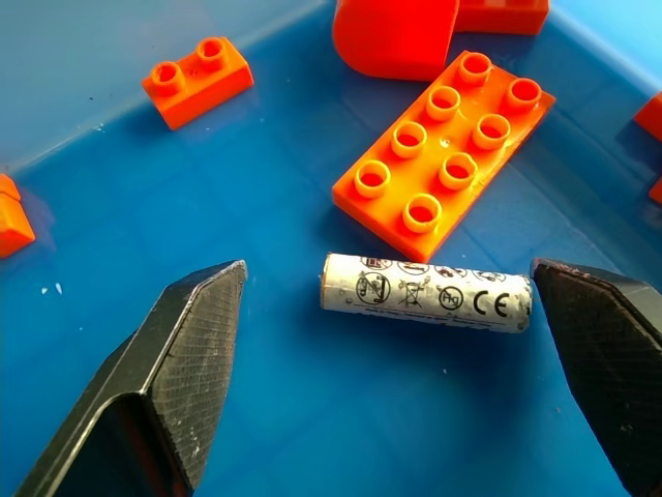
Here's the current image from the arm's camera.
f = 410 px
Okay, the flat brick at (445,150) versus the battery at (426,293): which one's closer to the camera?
the battery

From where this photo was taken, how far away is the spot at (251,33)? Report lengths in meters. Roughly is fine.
about 0.15 m

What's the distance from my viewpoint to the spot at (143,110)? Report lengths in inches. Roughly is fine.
about 6 in

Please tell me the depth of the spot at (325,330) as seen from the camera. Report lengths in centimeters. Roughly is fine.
about 11 cm

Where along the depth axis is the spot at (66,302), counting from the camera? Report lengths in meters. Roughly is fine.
about 0.11 m

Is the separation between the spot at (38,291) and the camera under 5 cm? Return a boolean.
false

